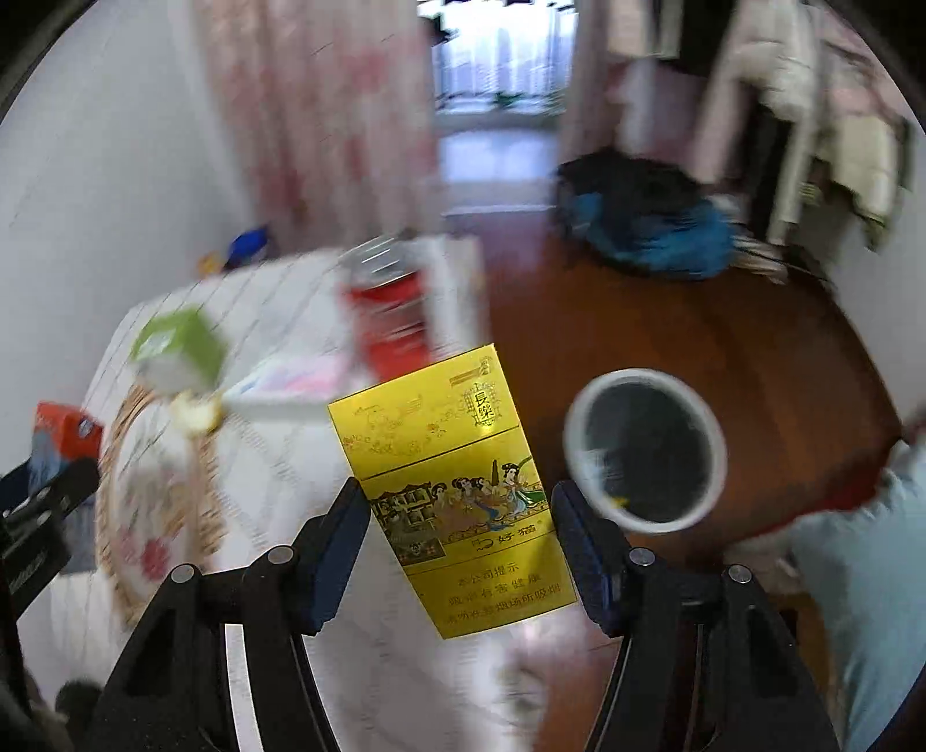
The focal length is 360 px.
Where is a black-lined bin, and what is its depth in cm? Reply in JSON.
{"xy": [646, 450], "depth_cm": 57.7}
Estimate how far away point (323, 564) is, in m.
0.075
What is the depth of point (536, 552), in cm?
11.8
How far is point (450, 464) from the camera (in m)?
0.107
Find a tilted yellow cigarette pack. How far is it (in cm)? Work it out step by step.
Location: (449, 492)
Opposite edges: (379, 525), (537, 471)
Size in the image = √((537 − 379)² + (525 − 471)²) = 167 px
Real size ≈ 5.4 cm
Distance from the camera = focal length × real size / size in the image = 360 × 5.4 / 167 = 11.6 cm
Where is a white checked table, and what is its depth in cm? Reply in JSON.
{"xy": [278, 463], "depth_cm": 27.2}
